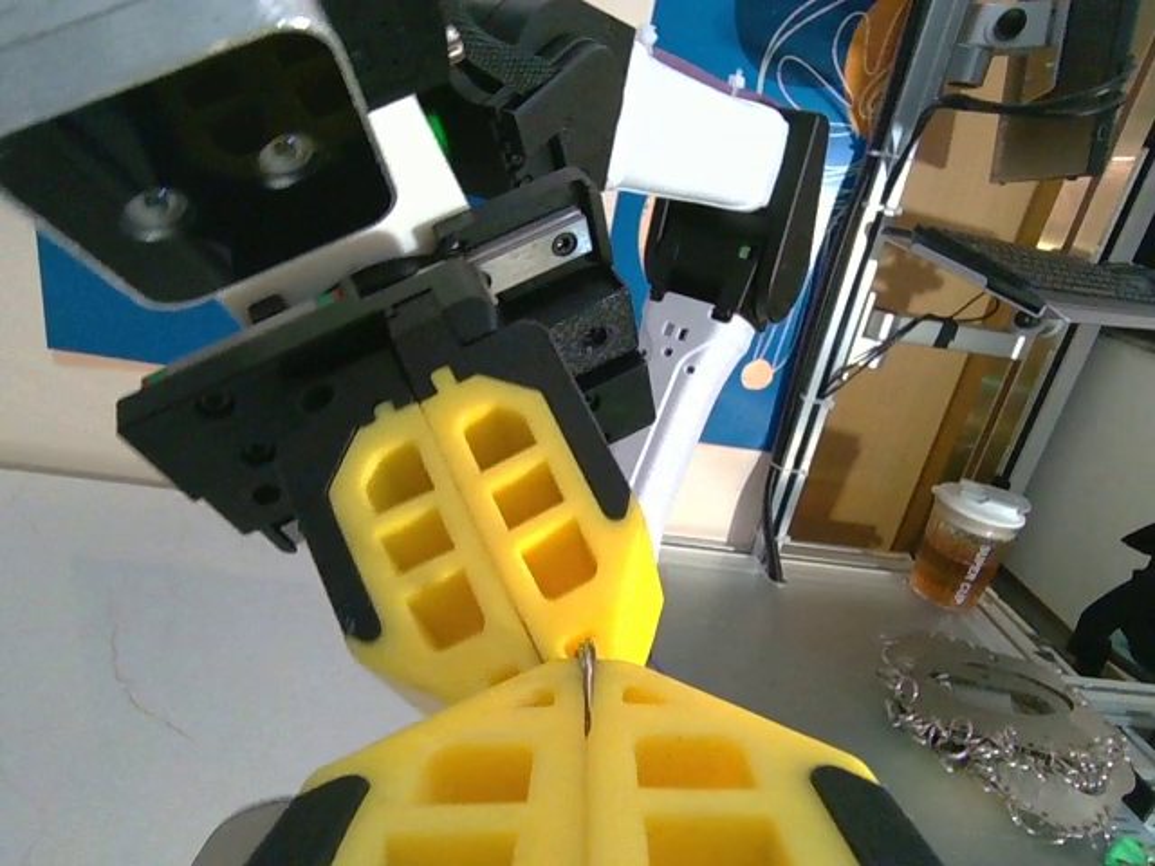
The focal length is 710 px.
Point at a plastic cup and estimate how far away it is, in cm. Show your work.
Position in the image: (977, 518)
Edge pixels: (950, 609), (985, 486)
Size in the image = sqrt((985 - 950)**2 + (609 - 486)**2) = 128 px
Actual size ~ 14.6 cm
Distance = focal length * actual size / size in the image = 710 * 14.6 / 128 = 81.0 cm
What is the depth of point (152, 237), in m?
0.096
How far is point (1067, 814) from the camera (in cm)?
52.6
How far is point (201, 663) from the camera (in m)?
0.535
